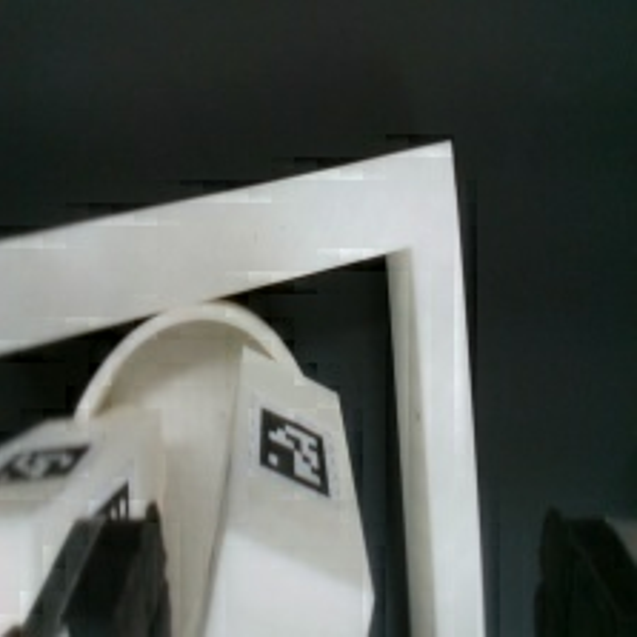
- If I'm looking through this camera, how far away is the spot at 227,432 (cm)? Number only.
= 17.9
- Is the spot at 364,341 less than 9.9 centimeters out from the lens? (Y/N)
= N
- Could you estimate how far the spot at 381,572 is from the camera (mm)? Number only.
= 203
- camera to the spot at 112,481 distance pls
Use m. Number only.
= 0.124
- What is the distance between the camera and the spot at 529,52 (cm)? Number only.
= 20.9
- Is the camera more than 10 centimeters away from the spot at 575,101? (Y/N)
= Y
